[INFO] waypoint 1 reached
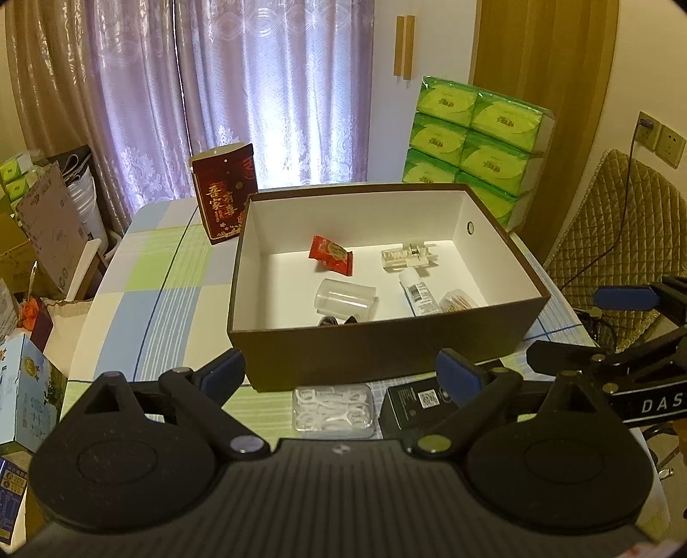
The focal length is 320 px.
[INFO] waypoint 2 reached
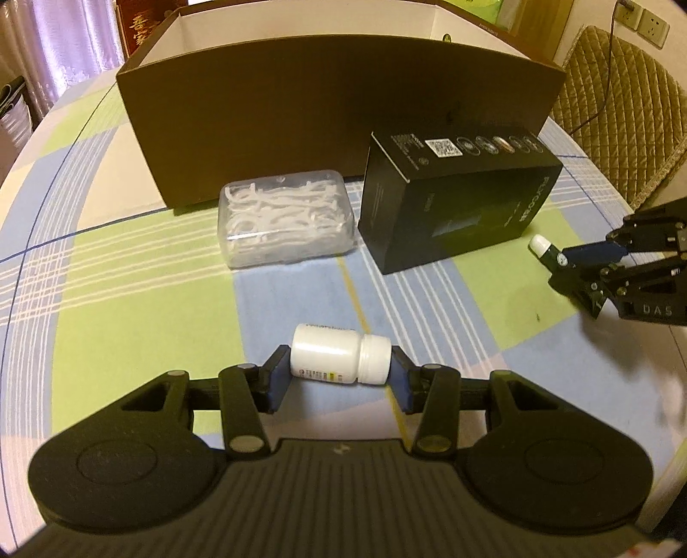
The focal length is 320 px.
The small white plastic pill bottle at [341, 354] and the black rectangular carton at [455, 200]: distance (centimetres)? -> Roughly 9.9 centimeters.
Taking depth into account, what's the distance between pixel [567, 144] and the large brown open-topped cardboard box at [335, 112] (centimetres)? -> Roughly 35.3 centimeters.
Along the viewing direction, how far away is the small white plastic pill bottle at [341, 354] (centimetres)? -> Roughly 14.2 centimeters.
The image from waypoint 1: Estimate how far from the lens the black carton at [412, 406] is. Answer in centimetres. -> Roughly 26.2 centimeters.
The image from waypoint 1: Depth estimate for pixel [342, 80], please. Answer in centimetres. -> Roughly 120.8 centimeters.
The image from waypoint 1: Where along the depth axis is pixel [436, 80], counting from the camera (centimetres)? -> Roughly 53.3 centimeters.
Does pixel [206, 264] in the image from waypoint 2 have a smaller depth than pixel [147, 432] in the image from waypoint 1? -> No.
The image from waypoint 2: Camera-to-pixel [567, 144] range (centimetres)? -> Roughly 33.2 centimeters.
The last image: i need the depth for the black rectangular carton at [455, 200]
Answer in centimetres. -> Roughly 16.1 centimeters.
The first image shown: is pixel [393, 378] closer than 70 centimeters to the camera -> Yes.
